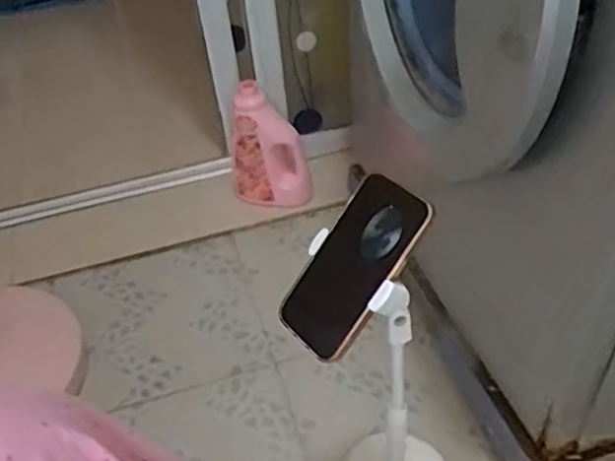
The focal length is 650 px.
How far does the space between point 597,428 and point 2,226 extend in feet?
3.321

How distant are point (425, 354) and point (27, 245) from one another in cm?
77.5

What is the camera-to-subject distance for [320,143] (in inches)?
45.19

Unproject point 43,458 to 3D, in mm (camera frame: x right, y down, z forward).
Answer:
(-121, 105, 297)

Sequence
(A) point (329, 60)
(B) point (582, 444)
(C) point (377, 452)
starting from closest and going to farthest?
(B) point (582, 444) → (C) point (377, 452) → (A) point (329, 60)

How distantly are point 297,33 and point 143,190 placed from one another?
0.427 m

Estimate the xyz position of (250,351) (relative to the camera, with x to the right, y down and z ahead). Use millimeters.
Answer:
(-79, 167, 897)

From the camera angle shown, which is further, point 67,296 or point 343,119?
point 343,119

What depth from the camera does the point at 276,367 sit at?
0.879 meters

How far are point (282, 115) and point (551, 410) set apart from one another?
64.1cm

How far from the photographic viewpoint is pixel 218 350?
899mm

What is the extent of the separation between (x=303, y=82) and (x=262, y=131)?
5.88 inches

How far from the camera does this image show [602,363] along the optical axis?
1.855 feet

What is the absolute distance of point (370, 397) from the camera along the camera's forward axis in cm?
82.7

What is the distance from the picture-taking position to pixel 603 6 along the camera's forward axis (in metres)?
0.421

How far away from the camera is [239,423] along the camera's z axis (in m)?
0.827

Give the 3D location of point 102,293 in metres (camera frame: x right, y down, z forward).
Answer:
(-0.318, 0.097, 1.006)

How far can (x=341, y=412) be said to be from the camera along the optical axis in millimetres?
817

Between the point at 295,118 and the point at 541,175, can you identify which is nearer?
the point at 541,175

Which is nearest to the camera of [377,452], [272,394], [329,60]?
[377,452]

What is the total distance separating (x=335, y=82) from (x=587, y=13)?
0.774 metres

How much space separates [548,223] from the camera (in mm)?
539
